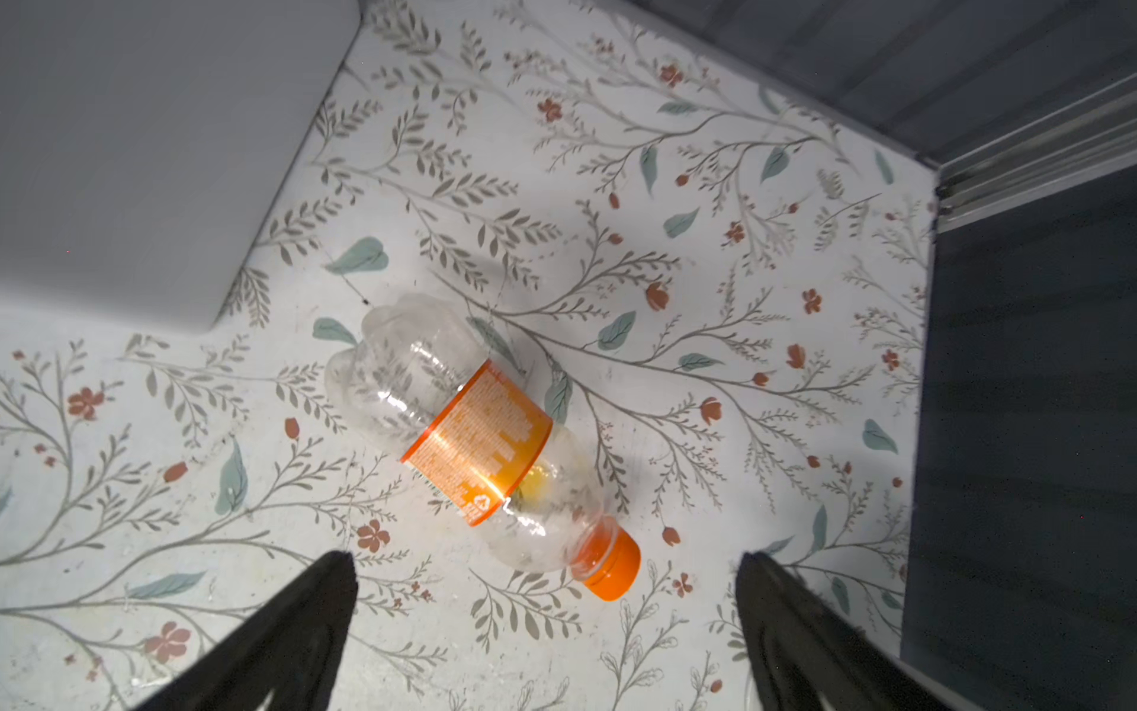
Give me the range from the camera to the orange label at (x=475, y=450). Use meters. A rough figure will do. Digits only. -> 0.16
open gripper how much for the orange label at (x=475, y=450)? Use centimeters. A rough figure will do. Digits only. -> 5
